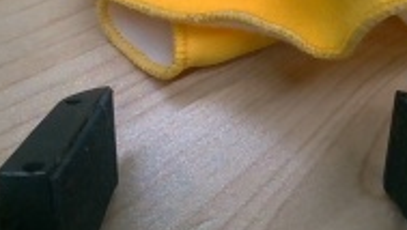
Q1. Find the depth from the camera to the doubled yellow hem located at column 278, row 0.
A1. about 11.2 centimetres

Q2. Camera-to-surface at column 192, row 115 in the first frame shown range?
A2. about 11.6 centimetres

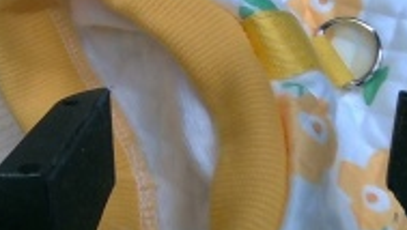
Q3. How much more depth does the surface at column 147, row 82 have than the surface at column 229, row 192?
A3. about 2.9 centimetres

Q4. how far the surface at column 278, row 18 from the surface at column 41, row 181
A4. about 8.1 centimetres

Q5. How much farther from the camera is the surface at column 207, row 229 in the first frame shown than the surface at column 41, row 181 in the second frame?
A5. 3.7 centimetres

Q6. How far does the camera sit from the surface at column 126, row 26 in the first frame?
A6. about 12.3 centimetres

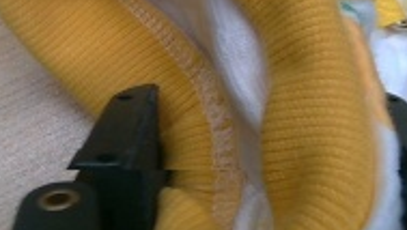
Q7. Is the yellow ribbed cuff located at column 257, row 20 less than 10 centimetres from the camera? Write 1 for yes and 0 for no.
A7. 1

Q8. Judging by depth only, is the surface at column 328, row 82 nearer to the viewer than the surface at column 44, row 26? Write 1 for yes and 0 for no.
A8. 1

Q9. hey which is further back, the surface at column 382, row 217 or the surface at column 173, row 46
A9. the surface at column 173, row 46

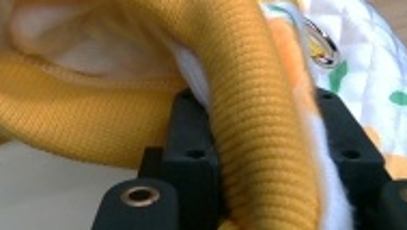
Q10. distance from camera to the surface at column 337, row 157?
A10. about 8.0 centimetres

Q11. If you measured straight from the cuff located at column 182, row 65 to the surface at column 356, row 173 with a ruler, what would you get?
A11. about 3.9 centimetres

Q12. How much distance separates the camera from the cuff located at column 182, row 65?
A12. about 9.4 centimetres

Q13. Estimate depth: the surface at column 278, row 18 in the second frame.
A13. about 12.5 centimetres

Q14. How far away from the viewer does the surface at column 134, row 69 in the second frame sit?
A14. about 13.5 centimetres

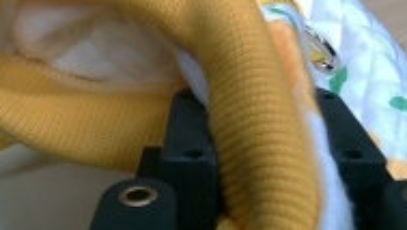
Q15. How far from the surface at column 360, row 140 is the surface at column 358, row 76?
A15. about 3.8 centimetres

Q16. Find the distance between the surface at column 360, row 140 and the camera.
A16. about 8.4 centimetres

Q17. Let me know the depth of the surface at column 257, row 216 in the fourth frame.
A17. about 7.5 centimetres

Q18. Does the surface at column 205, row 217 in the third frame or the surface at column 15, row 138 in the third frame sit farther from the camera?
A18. the surface at column 15, row 138 in the third frame

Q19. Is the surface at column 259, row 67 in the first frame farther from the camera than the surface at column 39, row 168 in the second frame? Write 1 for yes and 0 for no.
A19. 1

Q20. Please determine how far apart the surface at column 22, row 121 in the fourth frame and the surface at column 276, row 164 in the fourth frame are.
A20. about 5.8 centimetres

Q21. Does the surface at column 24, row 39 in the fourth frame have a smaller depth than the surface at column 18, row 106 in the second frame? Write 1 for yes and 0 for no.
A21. 1

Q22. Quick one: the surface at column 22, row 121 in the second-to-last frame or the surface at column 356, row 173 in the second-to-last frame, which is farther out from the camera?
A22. the surface at column 22, row 121 in the second-to-last frame

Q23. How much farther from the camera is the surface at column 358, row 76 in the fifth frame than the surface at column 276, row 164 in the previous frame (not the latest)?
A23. 4.3 centimetres

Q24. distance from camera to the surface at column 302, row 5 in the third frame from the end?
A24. about 7.0 centimetres

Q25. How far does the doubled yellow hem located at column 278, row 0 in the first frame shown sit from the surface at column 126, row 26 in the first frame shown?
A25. about 4.0 centimetres

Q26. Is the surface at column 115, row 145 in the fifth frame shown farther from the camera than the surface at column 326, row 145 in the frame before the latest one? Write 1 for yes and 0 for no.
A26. 1

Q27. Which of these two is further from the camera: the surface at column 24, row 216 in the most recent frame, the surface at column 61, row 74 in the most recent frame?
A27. the surface at column 24, row 216 in the most recent frame

